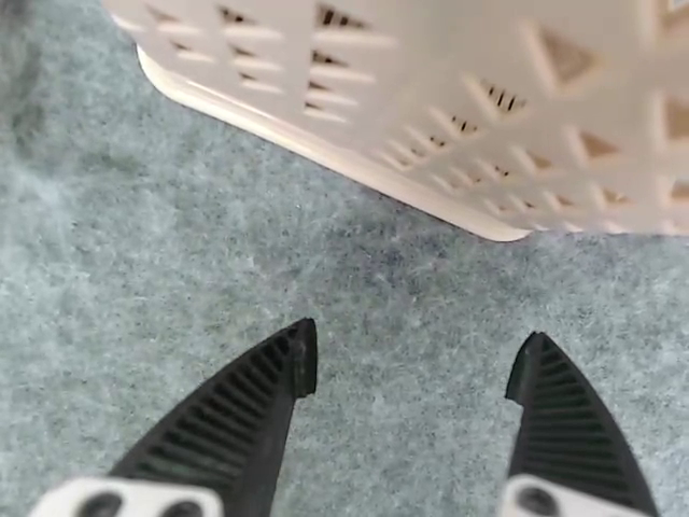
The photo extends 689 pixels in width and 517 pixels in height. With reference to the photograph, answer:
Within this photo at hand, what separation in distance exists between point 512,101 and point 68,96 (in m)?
0.14

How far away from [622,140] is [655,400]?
15.0 centimetres

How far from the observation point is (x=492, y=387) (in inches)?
6.68

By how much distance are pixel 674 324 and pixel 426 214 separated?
0.10 metres

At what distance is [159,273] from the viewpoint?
6.06 inches

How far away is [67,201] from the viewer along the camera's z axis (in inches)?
5.89

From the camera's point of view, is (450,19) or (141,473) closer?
(450,19)

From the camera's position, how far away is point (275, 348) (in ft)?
0.38

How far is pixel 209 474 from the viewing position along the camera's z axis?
7.9cm

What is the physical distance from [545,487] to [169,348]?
0.12m

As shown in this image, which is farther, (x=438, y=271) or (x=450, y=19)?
(x=438, y=271)

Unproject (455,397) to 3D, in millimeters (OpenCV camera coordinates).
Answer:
(35, 48, 168)

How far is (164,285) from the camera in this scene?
154mm

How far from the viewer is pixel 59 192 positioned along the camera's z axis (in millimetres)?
149

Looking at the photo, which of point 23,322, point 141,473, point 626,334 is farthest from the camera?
point 626,334

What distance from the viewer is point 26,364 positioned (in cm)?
15.0

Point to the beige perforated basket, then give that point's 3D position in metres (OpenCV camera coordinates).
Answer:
[431, 97], at (0.012, -0.026, 0.078)

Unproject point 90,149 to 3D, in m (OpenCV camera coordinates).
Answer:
(-0.081, -0.034, 0.150)
